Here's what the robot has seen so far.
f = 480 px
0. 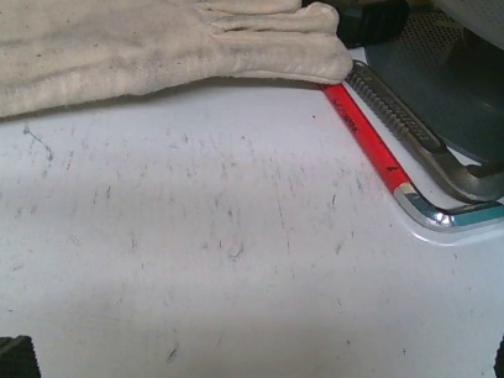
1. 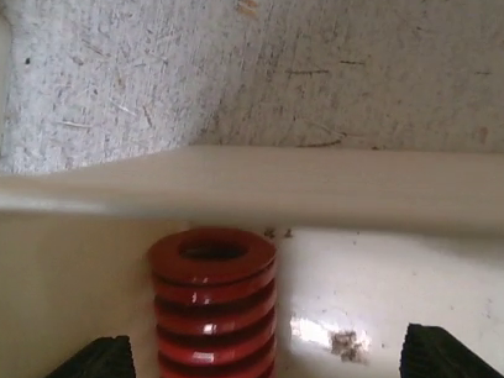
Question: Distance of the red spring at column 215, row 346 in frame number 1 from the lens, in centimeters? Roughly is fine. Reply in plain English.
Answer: The depth is 11 cm.

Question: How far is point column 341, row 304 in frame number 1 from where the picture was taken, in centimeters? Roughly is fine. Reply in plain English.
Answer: I'd say 13 cm.

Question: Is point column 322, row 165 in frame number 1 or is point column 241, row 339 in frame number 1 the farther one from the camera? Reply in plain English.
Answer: point column 241, row 339 in frame number 1

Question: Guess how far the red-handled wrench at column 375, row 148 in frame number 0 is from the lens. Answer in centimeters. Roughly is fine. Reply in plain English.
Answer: It's about 25 cm away.

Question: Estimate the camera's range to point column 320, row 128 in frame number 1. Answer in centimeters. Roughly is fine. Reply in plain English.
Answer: The camera is 12 cm from point column 320, row 128 in frame number 1.

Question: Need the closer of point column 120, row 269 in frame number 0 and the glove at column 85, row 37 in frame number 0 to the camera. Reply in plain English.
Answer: Point column 120, row 269 in frame number 0, it seems.

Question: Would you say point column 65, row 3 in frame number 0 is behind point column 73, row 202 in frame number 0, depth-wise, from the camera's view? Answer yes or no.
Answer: Yes

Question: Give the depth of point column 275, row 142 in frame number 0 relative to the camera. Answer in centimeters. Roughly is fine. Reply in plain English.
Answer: Maybe 25 cm.

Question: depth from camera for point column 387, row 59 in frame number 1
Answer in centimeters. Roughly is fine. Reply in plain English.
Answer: It's roughly 11 cm from the lens.

